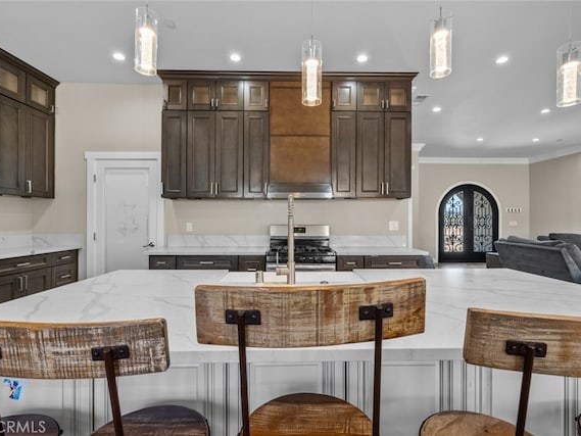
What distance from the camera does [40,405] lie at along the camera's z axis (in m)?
1.20

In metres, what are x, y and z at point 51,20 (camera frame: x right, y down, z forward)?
(-2.00, -1.66, 2.81)

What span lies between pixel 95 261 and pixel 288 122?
2833mm

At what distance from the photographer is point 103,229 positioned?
4.02m

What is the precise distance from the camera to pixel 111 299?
138cm

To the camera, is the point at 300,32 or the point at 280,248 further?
the point at 280,248

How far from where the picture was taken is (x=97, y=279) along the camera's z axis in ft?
6.03

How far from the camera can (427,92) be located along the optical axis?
13.4 ft

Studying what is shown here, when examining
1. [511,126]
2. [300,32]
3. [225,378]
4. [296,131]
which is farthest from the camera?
[511,126]

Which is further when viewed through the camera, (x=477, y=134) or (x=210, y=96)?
(x=477, y=134)

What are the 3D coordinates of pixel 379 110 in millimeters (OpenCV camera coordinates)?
(1028, -1234, 3695)

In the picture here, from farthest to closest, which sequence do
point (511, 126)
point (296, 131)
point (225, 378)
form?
point (511, 126), point (296, 131), point (225, 378)

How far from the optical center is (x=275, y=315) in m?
0.70

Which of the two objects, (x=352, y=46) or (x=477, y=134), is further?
(x=477, y=134)

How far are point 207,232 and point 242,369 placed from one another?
3466 mm

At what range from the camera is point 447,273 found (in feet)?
6.47

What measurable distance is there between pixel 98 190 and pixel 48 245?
0.92m

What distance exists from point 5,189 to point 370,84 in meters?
4.04

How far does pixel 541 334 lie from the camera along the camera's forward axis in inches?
26.2

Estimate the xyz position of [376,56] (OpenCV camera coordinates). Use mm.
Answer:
(876, -1639, 3261)

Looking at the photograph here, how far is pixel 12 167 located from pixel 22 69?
1.07 metres

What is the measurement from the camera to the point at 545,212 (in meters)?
7.66

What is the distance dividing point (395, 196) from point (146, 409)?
329 cm
